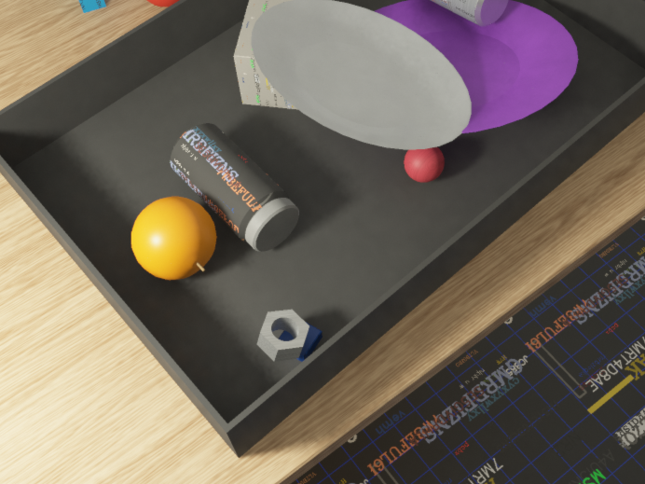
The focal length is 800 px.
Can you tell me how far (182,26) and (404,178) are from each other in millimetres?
295

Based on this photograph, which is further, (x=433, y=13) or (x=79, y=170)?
(x=433, y=13)

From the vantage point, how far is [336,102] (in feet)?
2.44

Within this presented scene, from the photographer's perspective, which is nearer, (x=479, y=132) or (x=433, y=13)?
(x=479, y=132)

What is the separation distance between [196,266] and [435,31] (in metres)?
0.40

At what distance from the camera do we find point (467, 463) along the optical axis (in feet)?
4.66

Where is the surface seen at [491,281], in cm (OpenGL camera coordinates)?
(16.0, -3.7, -75.8)

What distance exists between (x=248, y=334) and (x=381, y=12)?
42.0cm

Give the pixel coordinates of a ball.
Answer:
(424, 164)

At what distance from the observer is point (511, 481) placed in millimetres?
1403

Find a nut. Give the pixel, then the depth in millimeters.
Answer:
(287, 324), 708 millimeters

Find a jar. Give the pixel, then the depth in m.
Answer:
(234,186), 0.745 m

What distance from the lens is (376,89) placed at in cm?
77.8

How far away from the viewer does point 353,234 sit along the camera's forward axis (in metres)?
0.79

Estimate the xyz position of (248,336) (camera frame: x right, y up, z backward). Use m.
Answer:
(-0.068, -0.086, -0.735)

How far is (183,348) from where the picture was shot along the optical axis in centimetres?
73.1

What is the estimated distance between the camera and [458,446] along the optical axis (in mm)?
1437

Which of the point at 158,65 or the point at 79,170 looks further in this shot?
the point at 158,65

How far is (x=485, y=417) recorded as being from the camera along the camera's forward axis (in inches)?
57.55

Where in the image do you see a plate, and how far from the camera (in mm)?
[361,74], 788 mm

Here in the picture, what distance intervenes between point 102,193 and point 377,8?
38.1 cm
